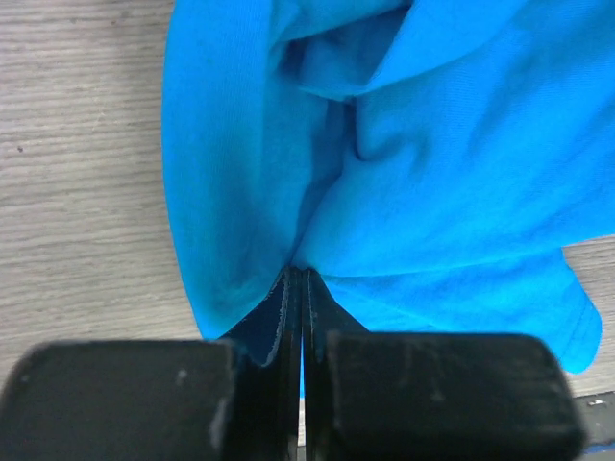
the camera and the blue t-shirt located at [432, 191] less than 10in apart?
yes

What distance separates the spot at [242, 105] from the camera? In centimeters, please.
roughly 11.2cm

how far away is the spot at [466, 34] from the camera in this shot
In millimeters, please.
roughly 111mm

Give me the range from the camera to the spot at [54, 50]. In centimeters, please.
roughly 10.4cm

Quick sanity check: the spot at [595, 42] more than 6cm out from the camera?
yes

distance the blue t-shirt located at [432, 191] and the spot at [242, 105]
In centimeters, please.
roughly 7.1cm

